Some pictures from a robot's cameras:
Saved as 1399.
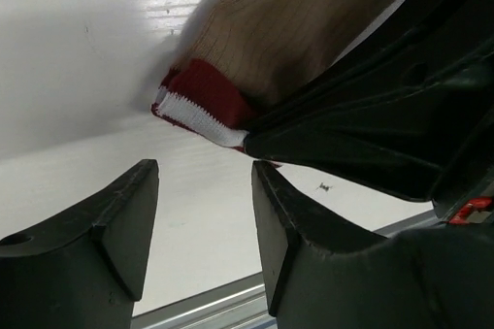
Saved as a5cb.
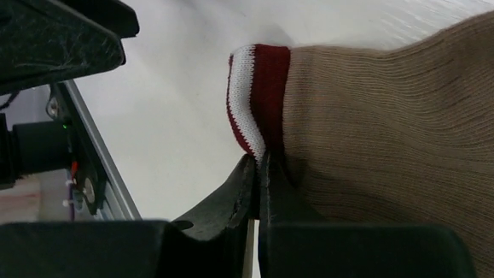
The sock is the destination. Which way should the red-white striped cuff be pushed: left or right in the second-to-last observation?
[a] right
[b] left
[a] right
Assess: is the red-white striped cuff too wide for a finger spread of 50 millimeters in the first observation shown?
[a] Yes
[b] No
[b] No
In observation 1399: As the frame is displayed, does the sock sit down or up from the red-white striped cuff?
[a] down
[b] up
[b] up
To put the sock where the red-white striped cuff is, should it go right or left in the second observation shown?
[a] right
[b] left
[b] left
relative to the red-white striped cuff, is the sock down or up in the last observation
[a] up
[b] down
[b] down
